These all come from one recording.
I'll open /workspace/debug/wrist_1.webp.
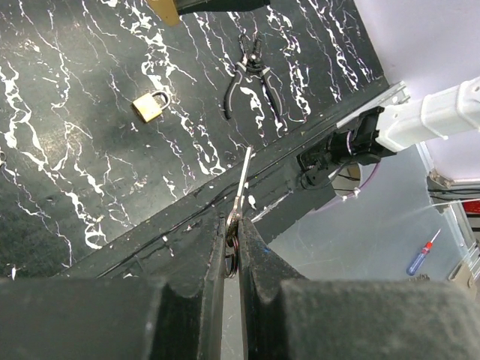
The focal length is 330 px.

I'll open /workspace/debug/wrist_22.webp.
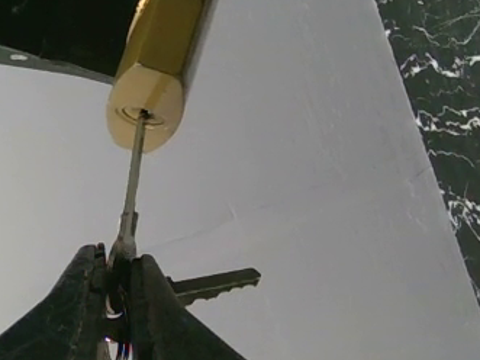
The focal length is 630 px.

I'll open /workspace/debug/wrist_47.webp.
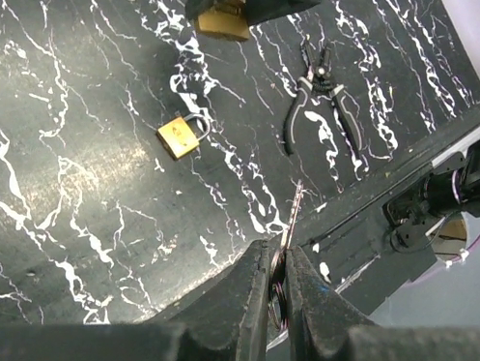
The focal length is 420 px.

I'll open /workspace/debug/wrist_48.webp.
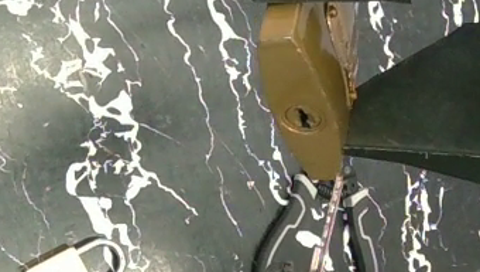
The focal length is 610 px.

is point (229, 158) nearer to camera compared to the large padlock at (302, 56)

No.

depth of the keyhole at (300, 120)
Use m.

0.163 m.

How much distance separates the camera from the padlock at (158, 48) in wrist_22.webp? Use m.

0.116 m.

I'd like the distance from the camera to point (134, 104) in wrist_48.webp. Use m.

0.418 m.

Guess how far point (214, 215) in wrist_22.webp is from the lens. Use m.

0.720 m.

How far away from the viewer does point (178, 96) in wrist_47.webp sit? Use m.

0.481 m.

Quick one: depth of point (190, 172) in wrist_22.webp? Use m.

0.710 m.

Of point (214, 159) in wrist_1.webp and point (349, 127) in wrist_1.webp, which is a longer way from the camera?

Point (349, 127) in wrist_1.webp.

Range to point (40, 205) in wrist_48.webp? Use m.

0.383 m.

